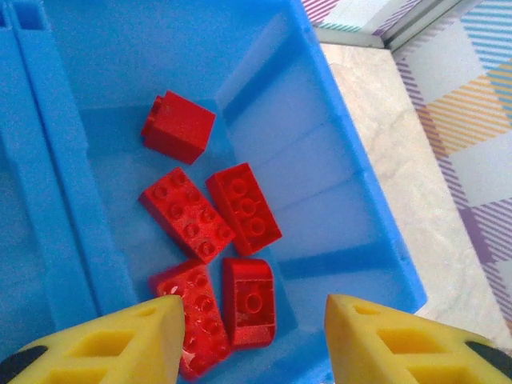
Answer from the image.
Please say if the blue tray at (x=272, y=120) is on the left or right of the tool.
right
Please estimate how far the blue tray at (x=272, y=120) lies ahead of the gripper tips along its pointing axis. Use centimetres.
about 15.4 centimetres
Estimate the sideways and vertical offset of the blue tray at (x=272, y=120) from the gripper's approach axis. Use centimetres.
right: 1.4 centimetres, then up: 2.1 centimetres
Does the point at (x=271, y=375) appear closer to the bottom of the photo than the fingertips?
yes
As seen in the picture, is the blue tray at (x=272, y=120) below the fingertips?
no
